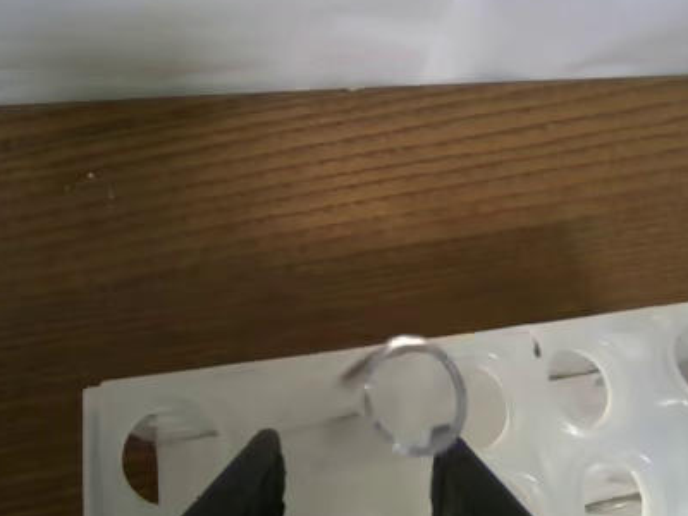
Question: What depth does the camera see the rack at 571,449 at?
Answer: About 110 millimeters

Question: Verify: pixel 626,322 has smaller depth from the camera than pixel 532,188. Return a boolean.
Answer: True

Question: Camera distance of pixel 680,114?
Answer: About 281 millimeters

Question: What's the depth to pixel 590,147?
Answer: About 264 millimeters

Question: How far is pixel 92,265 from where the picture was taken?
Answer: About 207 millimeters

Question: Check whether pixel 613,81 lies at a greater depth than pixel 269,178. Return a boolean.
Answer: True

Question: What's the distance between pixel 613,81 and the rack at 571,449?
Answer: About 233 millimeters

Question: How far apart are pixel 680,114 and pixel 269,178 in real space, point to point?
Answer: About 213 millimeters

